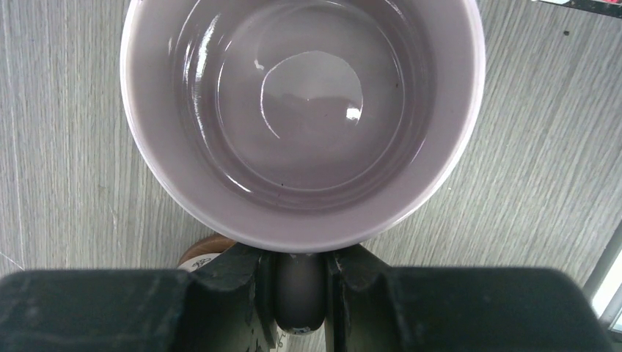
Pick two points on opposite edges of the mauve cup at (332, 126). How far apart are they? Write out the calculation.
Physical size ~ 9.0 cm
Edges: (130, 126), (473, 126)
Size in pixels = 473 - 130 = 343 px
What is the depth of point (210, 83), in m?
0.123
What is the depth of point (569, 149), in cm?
17.4
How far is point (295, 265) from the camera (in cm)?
9.9
